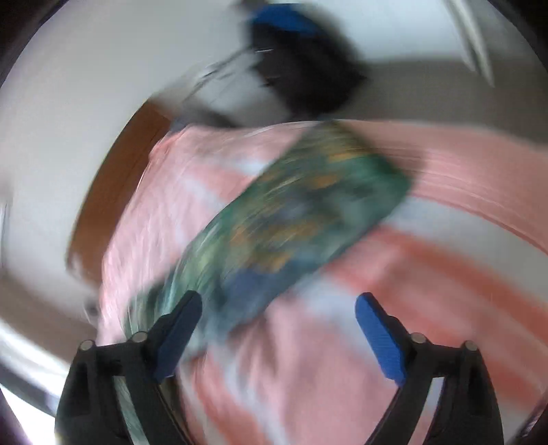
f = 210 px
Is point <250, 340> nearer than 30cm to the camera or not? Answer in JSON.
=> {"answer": true}
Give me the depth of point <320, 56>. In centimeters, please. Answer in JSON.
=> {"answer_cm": 105.8}
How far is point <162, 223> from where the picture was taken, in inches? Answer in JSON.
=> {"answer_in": 25.6}
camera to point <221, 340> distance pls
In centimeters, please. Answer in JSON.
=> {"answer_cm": 19.3}
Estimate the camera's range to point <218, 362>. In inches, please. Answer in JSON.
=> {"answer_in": 7.1}
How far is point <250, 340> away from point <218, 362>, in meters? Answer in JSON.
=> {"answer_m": 0.050}
